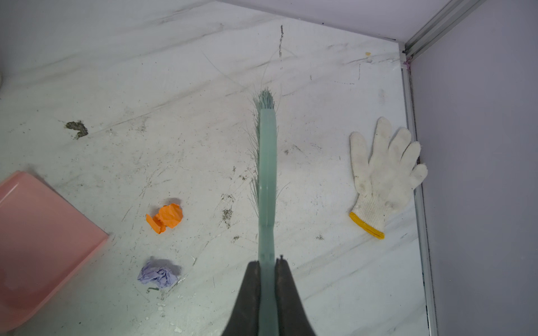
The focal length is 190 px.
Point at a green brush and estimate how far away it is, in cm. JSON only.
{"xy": [264, 181], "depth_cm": 9.9}
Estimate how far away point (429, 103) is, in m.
0.425
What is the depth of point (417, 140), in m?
0.447
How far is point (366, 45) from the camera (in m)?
0.416
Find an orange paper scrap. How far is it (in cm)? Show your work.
Position in the image: (169, 217)
Edges: (160, 208), (169, 227)
Apparent size = √((169 − 160)² + (227 − 208)²) = 21 px
Actual size ≈ 2.8 cm
Distance from the camera = focal length × actual size / apparent size = 190 × 2.8 / 21 = 25.3 cm
